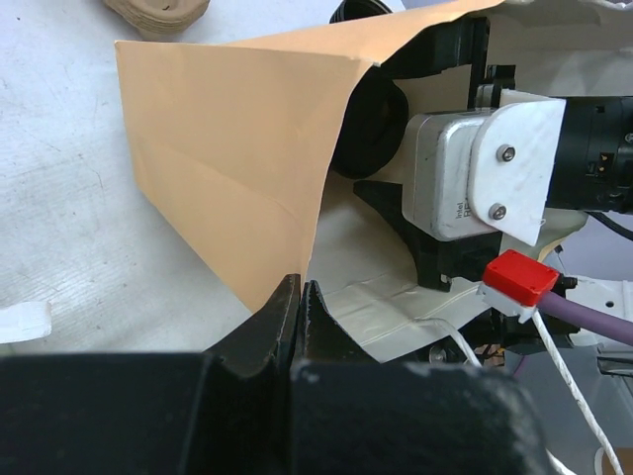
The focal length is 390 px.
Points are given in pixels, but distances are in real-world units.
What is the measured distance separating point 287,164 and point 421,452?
4.68 inches

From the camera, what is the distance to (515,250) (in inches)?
5.96

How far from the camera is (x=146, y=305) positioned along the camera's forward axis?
34.2 centimetres

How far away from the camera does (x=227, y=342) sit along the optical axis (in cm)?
8.5

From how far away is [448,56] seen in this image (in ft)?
0.534

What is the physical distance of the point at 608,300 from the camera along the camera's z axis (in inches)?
14.77

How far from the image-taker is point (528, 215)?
0.447 feet

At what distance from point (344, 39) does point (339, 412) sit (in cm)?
11.5

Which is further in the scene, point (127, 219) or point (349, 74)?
point (127, 219)

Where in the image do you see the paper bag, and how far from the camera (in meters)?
(228,148), 0.172 meters

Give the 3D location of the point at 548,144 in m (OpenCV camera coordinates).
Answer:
(0.077, -0.032, 0.127)

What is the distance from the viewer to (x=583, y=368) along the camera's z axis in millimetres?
660

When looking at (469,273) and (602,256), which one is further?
(602,256)

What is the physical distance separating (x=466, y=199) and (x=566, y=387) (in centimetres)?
64.6

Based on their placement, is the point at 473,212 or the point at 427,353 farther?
the point at 427,353

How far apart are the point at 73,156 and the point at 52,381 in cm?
37.4

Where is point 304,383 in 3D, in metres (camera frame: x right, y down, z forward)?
(-0.001, 0.012, 0.032)

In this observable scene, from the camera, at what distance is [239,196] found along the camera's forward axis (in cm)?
17.3
